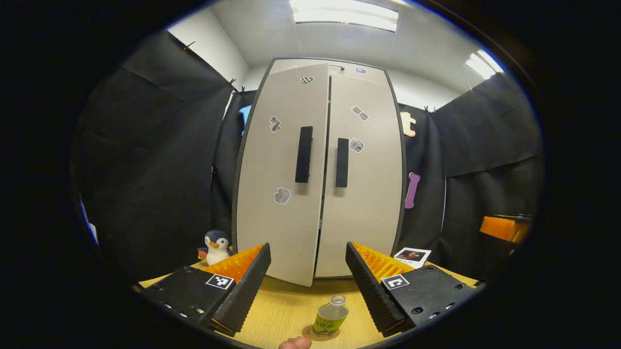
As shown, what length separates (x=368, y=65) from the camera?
0.484m

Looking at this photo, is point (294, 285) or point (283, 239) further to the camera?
point (294, 285)

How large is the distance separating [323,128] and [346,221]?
10.61 inches

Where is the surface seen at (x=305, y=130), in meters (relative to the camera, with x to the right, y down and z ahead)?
(-0.020, -0.129, 0.366)

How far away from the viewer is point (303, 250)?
0.335 meters

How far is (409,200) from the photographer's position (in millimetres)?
967

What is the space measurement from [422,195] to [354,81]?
3.298 ft

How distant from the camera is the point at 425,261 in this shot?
18.43 inches

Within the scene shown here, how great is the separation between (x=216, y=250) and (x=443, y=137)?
1.695 meters

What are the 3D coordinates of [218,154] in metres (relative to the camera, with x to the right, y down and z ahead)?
(-0.712, -0.191, 1.005)

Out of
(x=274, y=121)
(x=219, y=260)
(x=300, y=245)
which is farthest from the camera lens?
(x=219, y=260)

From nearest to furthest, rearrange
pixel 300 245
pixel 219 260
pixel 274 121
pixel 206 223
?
pixel 300 245 → pixel 274 121 → pixel 219 260 → pixel 206 223

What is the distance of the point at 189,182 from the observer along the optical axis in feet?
2.409

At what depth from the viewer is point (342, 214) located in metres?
0.384

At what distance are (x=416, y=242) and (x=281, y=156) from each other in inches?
47.69

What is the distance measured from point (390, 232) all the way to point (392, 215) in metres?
0.058

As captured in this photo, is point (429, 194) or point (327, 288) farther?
point (429, 194)

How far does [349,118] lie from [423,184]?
37.52 inches

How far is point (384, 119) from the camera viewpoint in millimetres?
423

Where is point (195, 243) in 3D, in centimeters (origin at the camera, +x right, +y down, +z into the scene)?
(-77.3, 49.3, 71.7)

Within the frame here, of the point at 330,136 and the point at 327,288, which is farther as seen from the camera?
the point at 327,288

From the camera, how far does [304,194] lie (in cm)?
35.2

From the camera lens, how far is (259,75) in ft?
5.073
